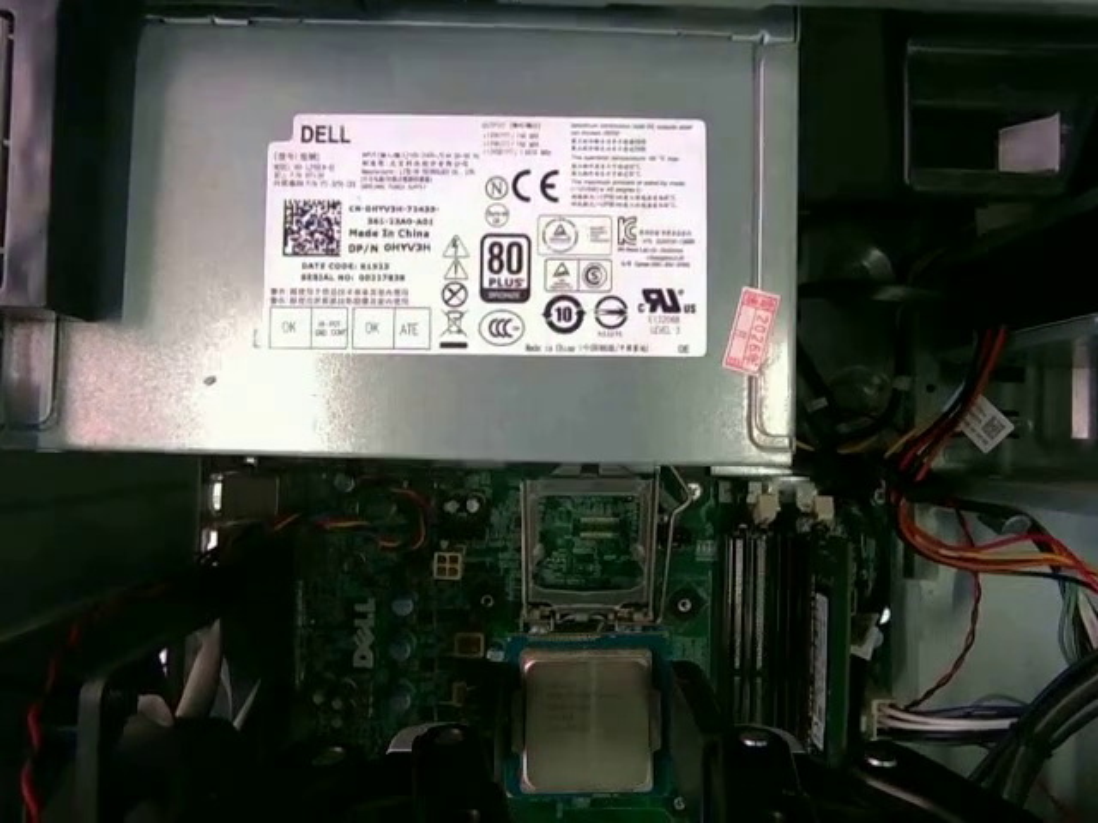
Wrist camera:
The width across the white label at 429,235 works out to 0.04 m.
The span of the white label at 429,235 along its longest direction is 0.08 m.
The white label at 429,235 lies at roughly 0.12 m from the camera.
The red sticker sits 0.12 m from the camera.
